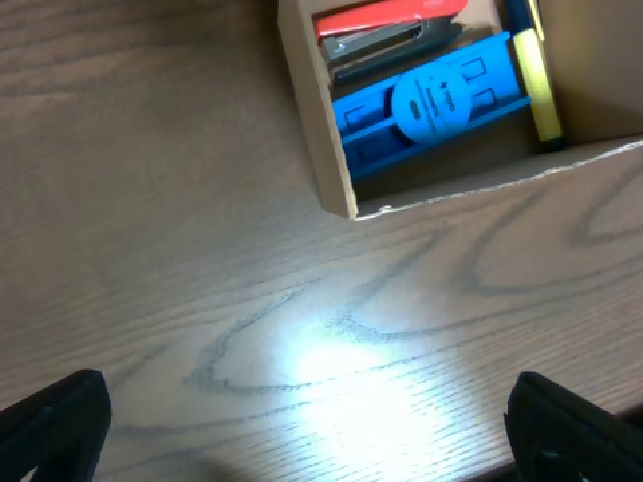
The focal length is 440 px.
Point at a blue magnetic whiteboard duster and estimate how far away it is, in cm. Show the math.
Pixel: (437, 101)
Opposite edges: (414, 68), (444, 138)
Size in pixels = √((444 − 414)² + (138 − 68)²) = 76 px
Physical size ≈ 4.9 cm
Depth = focal length × physical size / size in pixels = 440 × 4.9 / 76 = 28.4 cm
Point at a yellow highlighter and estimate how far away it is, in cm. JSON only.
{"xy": [523, 31], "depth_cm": 29.2}
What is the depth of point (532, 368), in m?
0.342
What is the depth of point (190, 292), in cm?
31.0
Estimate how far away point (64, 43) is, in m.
0.284
